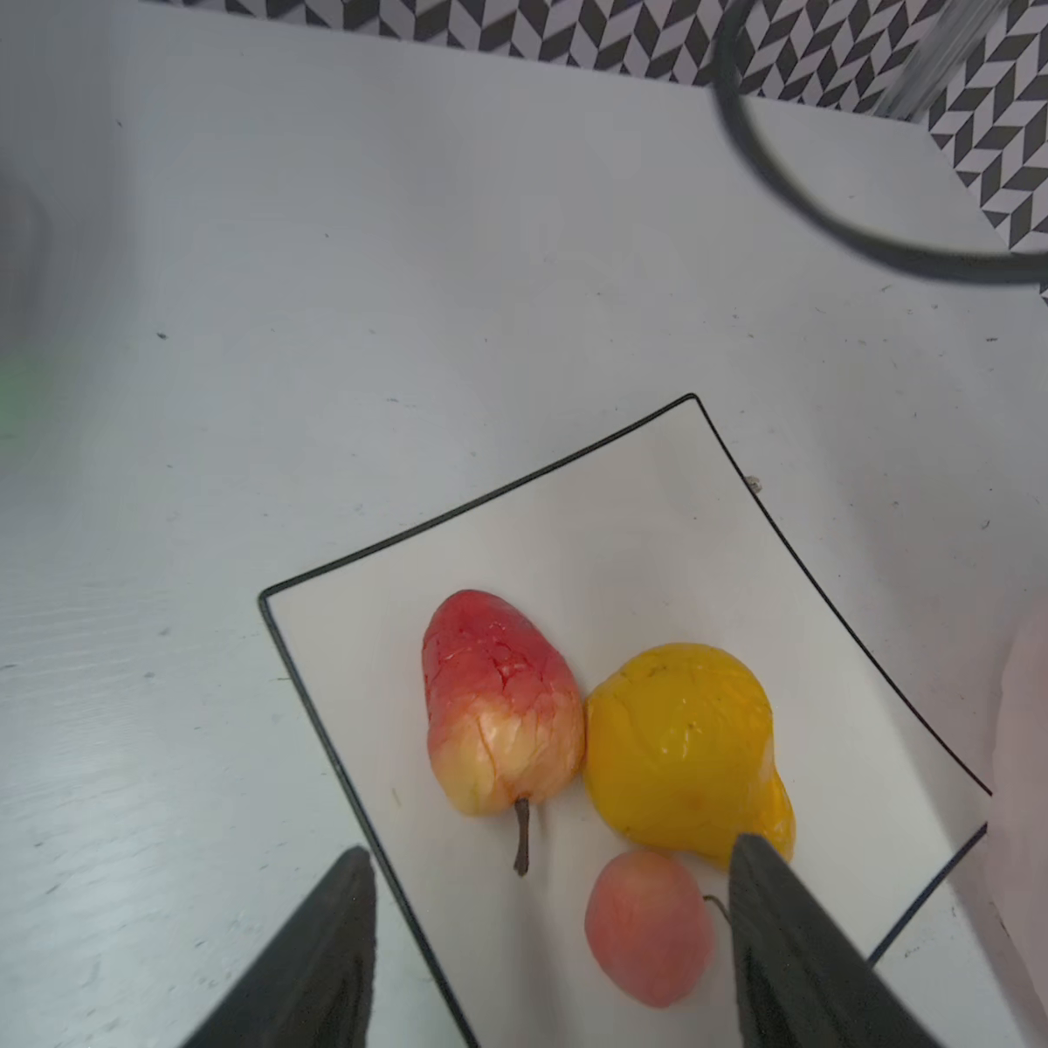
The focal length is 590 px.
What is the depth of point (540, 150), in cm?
38.8
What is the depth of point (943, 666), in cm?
30.2
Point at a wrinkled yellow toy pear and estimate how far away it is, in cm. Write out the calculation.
Position in the image: (679, 736)
Edges: (585, 782), (772, 742)
Size in the image = √((772 - 585)² + (782 - 742)²) = 191 px
Physical size ≈ 6.3 cm
Depth = focal length × physical size / size in the image = 590 × 6.3 / 191 = 19.5 cm
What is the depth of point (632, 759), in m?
0.193
